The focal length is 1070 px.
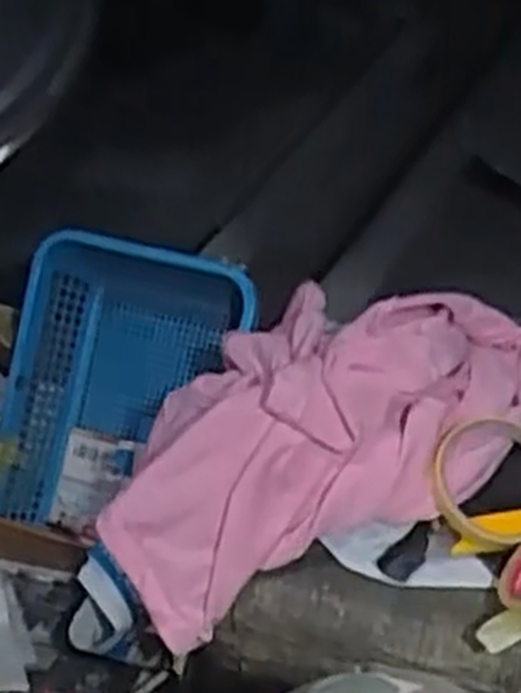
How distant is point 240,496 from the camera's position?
0.675 metres

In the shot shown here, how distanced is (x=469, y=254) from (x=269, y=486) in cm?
83.6

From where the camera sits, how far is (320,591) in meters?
0.672

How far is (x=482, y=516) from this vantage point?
67.9cm

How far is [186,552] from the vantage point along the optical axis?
2.214ft

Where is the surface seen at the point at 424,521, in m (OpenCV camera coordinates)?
(0.106, 0.113, 0.677)

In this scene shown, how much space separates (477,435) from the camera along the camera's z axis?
704 millimetres

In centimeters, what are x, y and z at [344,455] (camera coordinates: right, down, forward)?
(5.2, 6.8, 65.7)

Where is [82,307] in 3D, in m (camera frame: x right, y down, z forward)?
(-0.159, -0.032, 0.986)

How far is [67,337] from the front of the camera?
991 millimetres

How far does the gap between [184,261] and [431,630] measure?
416 mm

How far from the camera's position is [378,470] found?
668 millimetres

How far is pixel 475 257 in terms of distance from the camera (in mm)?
1424

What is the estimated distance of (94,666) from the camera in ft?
2.881

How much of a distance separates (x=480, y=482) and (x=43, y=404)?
46.7cm

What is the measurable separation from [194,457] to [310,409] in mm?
84
